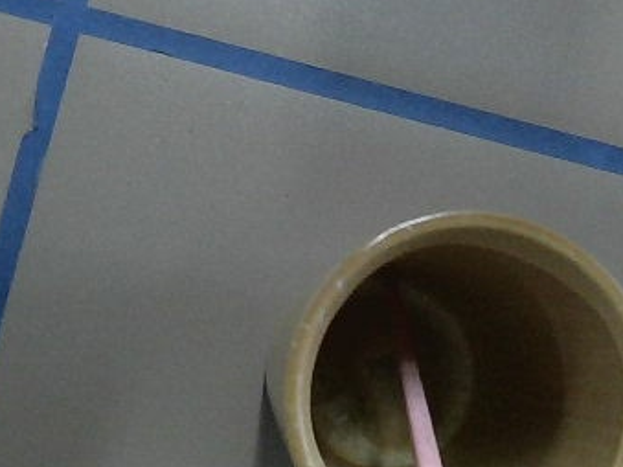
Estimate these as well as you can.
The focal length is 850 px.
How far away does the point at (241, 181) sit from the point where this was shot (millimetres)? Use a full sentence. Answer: The camera sees the point at (241, 181) at a depth of 309mm.
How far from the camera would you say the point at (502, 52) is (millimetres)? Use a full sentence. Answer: The range from the camera to the point at (502, 52) is 321mm.
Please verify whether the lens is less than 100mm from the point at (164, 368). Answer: No
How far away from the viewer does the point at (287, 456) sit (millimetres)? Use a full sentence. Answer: In camera coordinates, the point at (287, 456) has a depth of 300mm.
